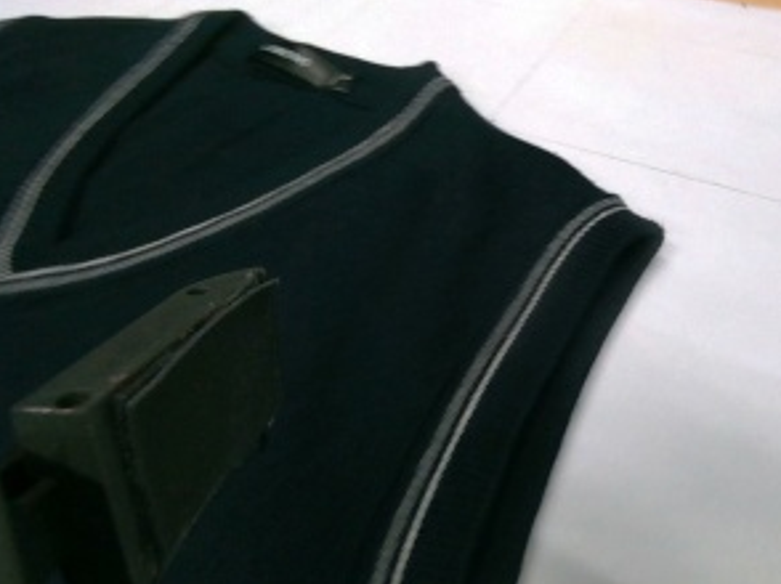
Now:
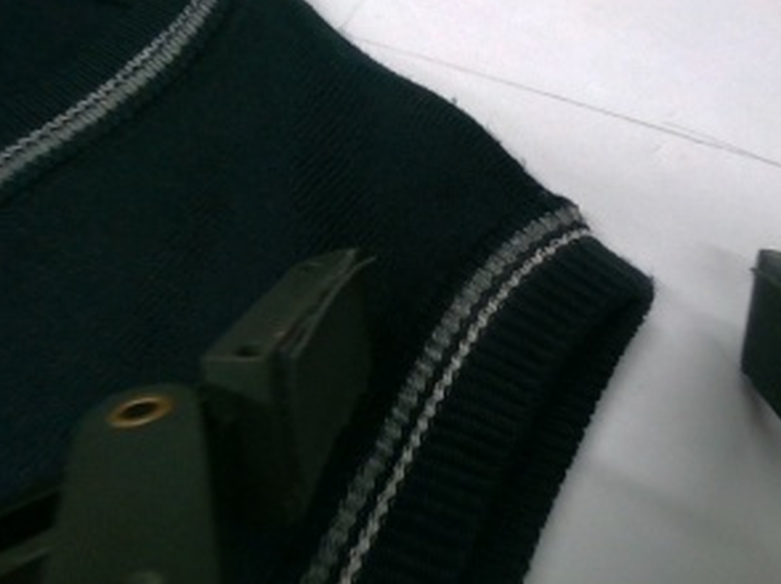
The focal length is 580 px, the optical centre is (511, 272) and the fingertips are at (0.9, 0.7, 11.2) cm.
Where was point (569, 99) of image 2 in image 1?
[618, 158]
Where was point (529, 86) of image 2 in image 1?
[597, 151]
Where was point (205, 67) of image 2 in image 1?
[418, 136]
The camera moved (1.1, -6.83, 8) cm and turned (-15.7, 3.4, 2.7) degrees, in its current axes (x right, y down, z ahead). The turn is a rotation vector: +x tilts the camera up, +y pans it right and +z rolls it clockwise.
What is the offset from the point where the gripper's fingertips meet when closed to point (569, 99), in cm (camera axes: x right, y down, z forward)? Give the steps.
Match in image 1: (618, 158)
Lens distortion: small
With the camera's turn undone = (618, 158) rotated by (15.7, -3.4, -2.7) degrees = (581, -24)
Disparity in y = -24 − 99 = -123 px
Pixels from centre = -24 − 272 = -296 px
Depth = (focal length × move down − pixels from centre × move ahead) ÷ disparity = (580 × (-6.83) − (-296) × 8) ÷ (-123) = (-3961.4 − (-2368)) ÷ (-123) = -1593.4 ÷ (-123) = 13.0 cm
Right of the camera = (x − centre x) × depth ÷ focal length = (569 − 511) × 13.0 ÷ 580 = 1.3 cm
Down from the camera = (y − centre y) × depth ÷ focal length = (99 − 272) × 13.0 ÷ 580 = -3.9 cm
Offset = (right, down, depth) − fingertips = (1.3, -3.9, 13.0) − (0.9, 0.7, 11.2) = (0.4, -4.6, 1.8) cm
Between the fingers? no
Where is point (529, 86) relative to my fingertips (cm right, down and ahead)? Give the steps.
Match in image 1: (597, 151)
Lens distortion: small
With the camera's turn undone = (597, 151) rotated by (15.7, -3.4, -2.7) degrees = (559, -32)
Disparity in y = -32 − 86 = -118 px
Pixels from centre = -32 − 272 = -304 px
Depth = (focal length × move down − pixels from centre × move ahead) ÷ disparity = (580 × (-6.83) − (-304) × 8) ÷ (-118) = (-3961.4 − (-2432)) ÷ (-118) = -1529.4 ÷ (-118) = 13.0 cm
Right of the camera = (x − centre x) × depth ÷ focal length = (529 − 511) × 13.0 ÷ 580 = 0.4 cm
Down from the camera = (y − centre y) × depth ÷ focal length = (86 − 272) × 13.0 ÷ 580 = -4.2 cm
Offset = (right, down, depth) − fingertips = (0.4, -4.2, 13.0) − (0.9, 0.7, 11.2) = (-0.5, -4.9, 1.8) cm
Between the fingers? no
